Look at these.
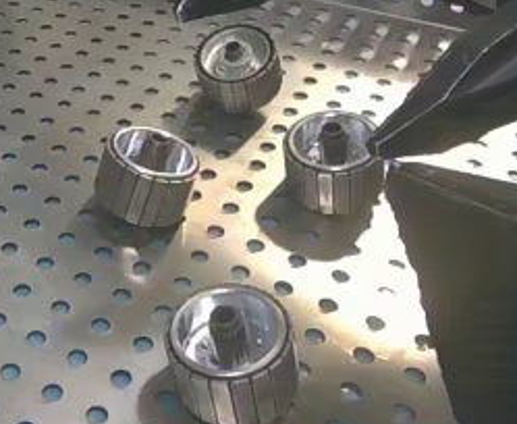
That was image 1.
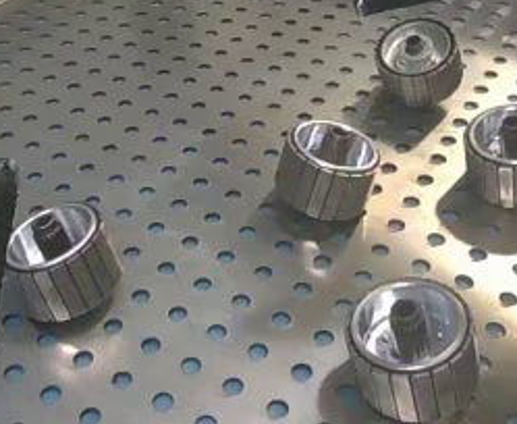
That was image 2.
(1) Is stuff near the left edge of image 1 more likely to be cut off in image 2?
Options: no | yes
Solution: no
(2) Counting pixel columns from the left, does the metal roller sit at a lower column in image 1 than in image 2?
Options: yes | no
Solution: yes
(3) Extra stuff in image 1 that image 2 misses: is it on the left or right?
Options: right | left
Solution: right
